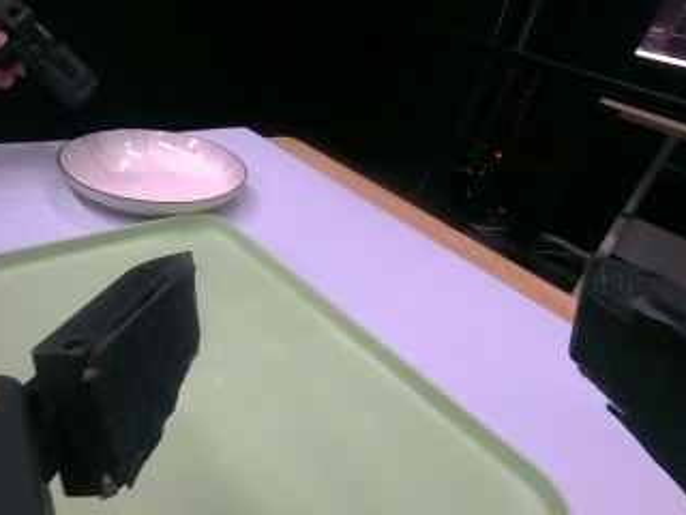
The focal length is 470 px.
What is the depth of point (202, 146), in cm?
55.4
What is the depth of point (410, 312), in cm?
40.9
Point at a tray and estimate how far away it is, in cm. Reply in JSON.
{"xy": [311, 430], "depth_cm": 27.8}
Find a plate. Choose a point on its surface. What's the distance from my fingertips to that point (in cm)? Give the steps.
Where the fingertips would meet: pixel (374, 284), depth ≈ 11.2 cm
Plate: pixel (151, 172), depth ≈ 51.9 cm
Ahead = object depth - fingertip depth = 51.9 - 11.2 = 40.7 cm
Right of the fingertips ≈ -21.7 cm
Down from the fingertips ≈ -10.1 cm
Total distance = sqrt(ahead^2 + right^2 + down^2) = sqrt(40.7^2 + (-21.7)^2 + (-10.1)^2) = 47.2 cm
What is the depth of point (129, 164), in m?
0.518
